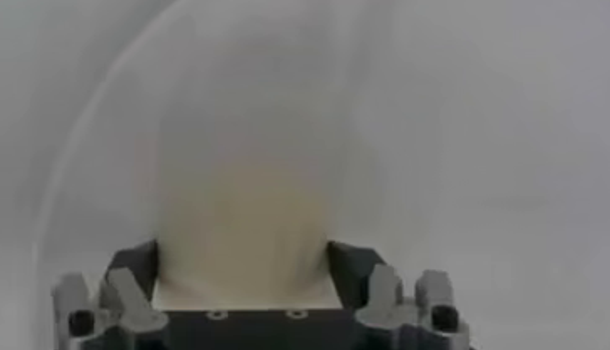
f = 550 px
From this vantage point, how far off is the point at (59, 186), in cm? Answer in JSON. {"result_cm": 19.9}
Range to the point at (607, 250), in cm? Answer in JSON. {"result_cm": 29.5}
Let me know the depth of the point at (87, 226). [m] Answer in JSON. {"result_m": 0.212}
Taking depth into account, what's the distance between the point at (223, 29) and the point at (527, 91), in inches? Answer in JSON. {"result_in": 5.7}
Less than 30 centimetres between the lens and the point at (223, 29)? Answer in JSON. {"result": true}
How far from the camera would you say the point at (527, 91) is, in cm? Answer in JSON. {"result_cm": 26.8}
